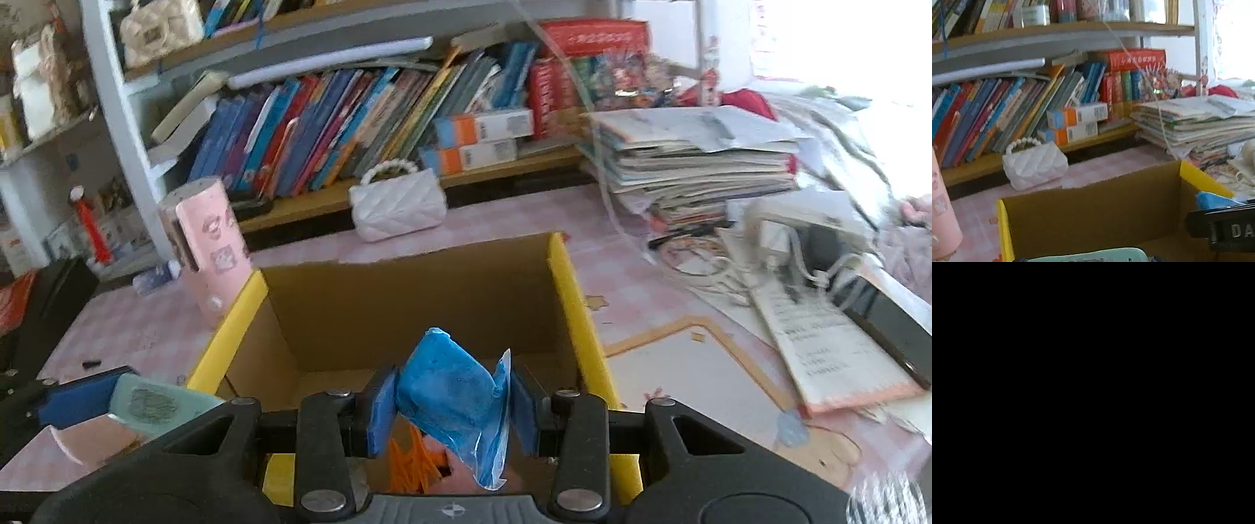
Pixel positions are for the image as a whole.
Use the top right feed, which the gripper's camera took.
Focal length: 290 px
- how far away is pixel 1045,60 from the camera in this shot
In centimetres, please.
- 73.1 cm
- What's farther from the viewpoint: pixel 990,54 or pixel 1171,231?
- pixel 990,54
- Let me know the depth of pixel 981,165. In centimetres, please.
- 61.3 cm
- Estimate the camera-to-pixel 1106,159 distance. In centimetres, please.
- 67.7 cm
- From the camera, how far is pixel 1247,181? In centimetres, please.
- 51.2 cm
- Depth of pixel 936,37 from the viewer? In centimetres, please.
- 52.9 cm
